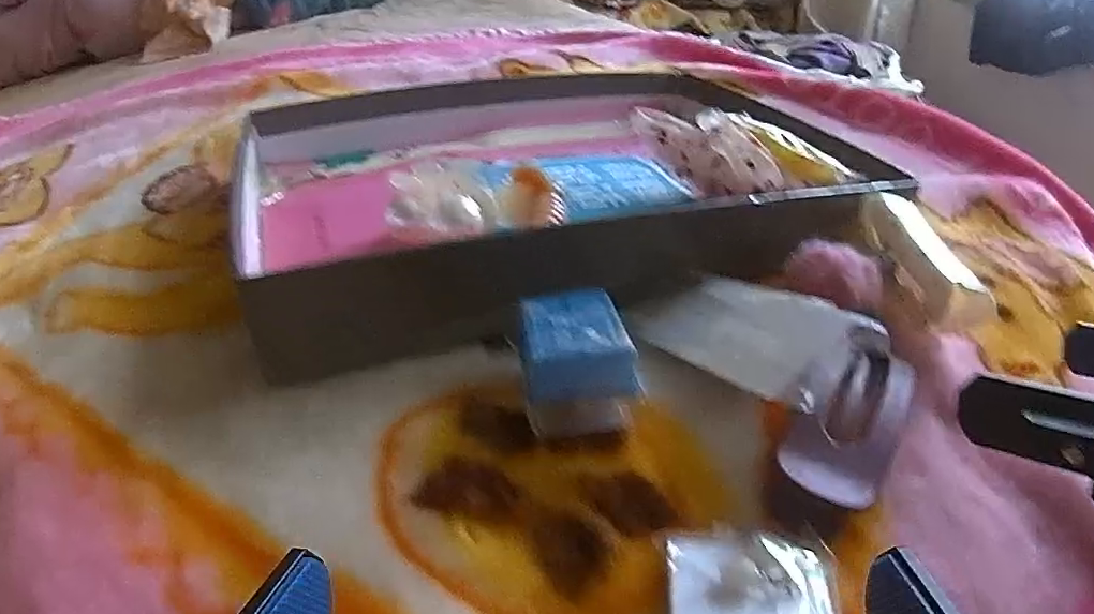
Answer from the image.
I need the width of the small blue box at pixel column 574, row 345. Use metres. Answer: That'd be about 0.031 metres.
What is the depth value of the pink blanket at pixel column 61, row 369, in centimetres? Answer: It's 18.8 centimetres away.
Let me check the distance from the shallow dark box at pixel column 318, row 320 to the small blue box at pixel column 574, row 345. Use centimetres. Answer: 8.0 centimetres
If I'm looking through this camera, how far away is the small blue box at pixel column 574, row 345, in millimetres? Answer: I'd say 180 millimetres.
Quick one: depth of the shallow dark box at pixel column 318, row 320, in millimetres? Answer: 190 millimetres or so.
